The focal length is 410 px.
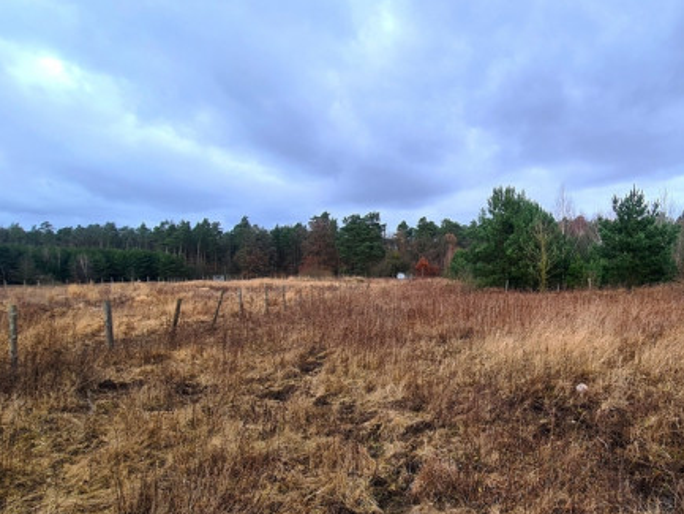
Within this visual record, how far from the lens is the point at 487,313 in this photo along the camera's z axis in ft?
31.0

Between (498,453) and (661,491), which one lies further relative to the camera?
(498,453)

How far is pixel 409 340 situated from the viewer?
7829 millimetres

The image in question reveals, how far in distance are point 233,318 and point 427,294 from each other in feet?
25.9

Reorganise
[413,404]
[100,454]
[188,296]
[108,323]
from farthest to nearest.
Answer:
[188,296]
[108,323]
[413,404]
[100,454]

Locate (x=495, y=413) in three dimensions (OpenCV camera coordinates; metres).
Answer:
(1.71, 1.74, 4.21)

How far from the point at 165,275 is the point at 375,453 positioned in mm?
78692

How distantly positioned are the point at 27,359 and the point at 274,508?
260 inches

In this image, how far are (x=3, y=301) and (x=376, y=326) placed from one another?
22.6m

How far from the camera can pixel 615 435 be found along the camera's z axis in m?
3.50

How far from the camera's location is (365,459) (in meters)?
3.48

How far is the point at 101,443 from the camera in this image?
4283mm

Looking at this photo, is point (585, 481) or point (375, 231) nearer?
point (585, 481)

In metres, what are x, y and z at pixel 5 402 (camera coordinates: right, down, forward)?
(-4.08, 1.83, 5.47)

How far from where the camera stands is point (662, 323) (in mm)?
6716

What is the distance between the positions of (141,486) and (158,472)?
0.36 metres

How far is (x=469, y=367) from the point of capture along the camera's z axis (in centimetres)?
583

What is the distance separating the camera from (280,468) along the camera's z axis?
335cm

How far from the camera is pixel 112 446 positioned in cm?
403

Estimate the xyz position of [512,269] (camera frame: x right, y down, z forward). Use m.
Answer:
(9.08, 0.75, 20.38)

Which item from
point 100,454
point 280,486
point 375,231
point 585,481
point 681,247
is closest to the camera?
point 585,481

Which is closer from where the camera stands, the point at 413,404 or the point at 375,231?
the point at 413,404

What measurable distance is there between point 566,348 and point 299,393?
156 inches
